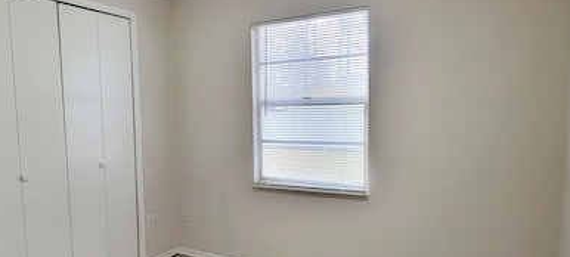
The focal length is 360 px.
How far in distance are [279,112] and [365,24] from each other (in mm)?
942

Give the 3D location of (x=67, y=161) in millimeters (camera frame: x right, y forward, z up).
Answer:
(-1615, 2480, -245)

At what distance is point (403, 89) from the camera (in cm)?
252

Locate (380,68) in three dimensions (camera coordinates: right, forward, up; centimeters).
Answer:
(65, 257, 42)

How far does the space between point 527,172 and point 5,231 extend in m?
3.24

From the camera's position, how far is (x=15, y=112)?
2.15 metres

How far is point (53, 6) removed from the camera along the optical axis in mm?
2372

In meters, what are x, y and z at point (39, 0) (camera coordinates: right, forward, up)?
(-1.68, 2.29, 0.87)

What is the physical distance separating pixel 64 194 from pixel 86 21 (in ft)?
4.30

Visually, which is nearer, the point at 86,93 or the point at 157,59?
the point at 86,93

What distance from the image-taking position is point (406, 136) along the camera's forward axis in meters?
2.52

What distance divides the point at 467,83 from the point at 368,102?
0.61m

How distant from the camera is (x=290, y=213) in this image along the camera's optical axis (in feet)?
9.67

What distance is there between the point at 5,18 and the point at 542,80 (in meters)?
3.26

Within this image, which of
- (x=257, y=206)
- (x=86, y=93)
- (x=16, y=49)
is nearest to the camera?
(x=16, y=49)

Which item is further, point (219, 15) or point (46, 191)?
point (219, 15)

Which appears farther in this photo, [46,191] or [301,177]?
[301,177]

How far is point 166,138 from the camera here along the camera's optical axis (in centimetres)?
333

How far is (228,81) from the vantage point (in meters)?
3.13

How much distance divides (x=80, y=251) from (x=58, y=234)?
0.25m

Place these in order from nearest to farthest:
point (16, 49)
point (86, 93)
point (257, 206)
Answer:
point (16, 49)
point (86, 93)
point (257, 206)

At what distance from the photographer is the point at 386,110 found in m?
2.58

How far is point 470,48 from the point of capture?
2346 millimetres
